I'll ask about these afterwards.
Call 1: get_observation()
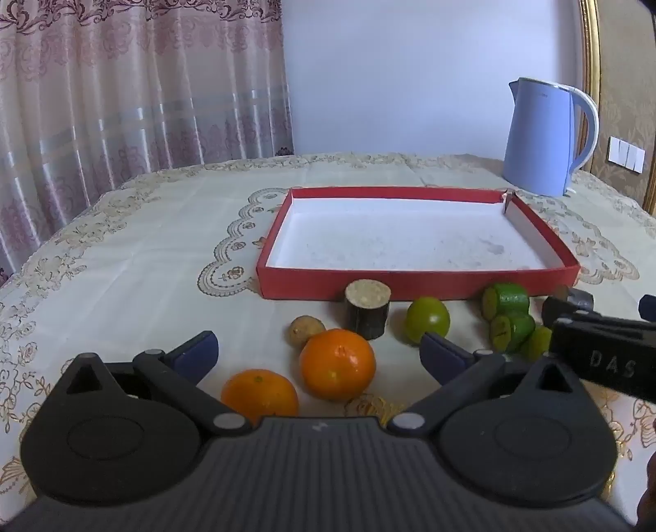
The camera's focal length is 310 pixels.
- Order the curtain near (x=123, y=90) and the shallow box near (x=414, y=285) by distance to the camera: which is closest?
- The shallow box
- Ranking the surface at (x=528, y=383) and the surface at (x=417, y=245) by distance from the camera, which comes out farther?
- The surface at (x=417, y=245)
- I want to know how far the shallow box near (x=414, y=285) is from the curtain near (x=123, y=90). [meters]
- 0.916 metres
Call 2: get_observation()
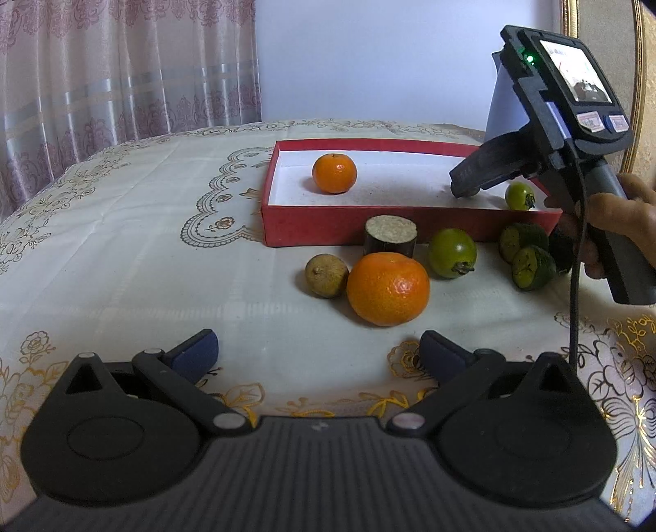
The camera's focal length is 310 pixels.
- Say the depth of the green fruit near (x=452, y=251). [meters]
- 0.182 metres
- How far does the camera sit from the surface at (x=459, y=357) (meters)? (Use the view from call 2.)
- 0.097 metres
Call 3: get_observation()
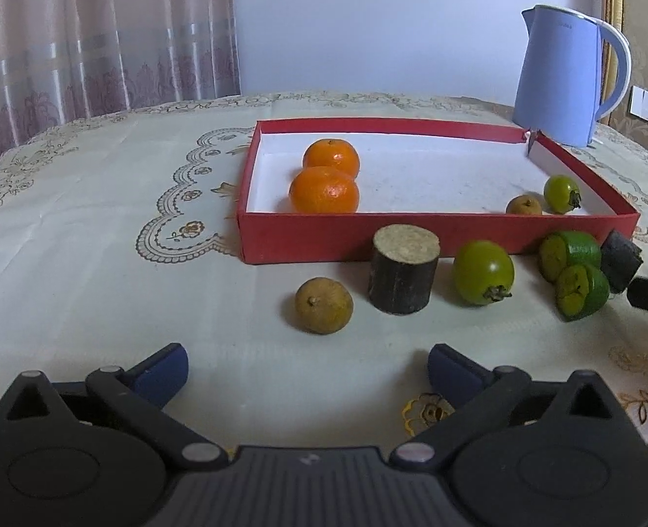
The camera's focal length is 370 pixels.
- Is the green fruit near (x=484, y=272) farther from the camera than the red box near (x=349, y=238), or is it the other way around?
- The red box
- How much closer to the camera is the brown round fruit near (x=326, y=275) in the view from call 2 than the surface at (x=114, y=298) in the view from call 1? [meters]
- 0.097 metres
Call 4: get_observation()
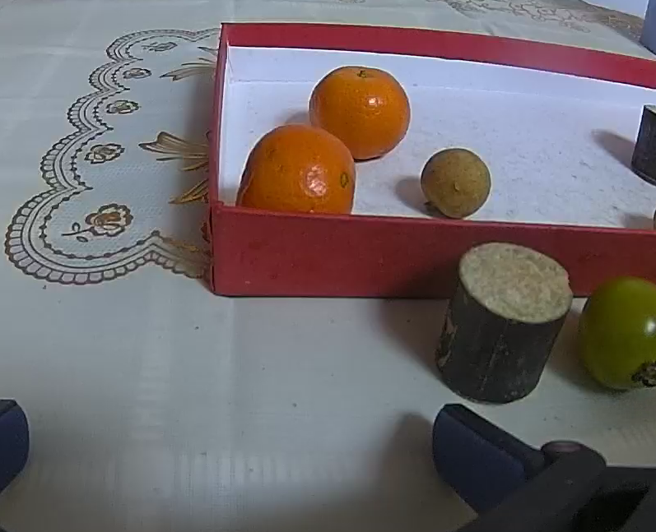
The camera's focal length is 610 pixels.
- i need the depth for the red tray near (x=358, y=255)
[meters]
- 0.183 metres
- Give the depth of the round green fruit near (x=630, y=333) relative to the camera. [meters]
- 0.163 metres
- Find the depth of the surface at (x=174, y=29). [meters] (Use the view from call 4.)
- 0.405 metres
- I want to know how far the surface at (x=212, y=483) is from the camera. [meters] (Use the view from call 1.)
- 0.041 metres
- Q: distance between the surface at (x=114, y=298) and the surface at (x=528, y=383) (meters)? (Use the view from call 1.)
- 0.341 metres
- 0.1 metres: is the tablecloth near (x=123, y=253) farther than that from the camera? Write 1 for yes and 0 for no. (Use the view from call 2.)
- 1
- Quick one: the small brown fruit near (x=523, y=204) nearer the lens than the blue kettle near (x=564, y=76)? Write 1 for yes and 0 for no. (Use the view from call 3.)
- 1
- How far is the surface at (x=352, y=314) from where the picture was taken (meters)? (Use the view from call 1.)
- 0.213 metres
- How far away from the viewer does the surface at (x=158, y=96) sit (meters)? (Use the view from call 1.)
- 0.785 metres
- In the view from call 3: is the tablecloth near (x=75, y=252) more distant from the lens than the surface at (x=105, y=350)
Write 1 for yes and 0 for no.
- 1
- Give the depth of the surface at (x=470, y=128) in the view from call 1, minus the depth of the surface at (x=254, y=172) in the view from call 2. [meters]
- 0.648 metres
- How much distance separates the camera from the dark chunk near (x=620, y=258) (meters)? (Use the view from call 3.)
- 0.184 metres
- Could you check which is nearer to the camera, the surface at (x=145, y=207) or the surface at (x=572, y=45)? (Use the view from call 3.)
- The surface at (x=145, y=207)
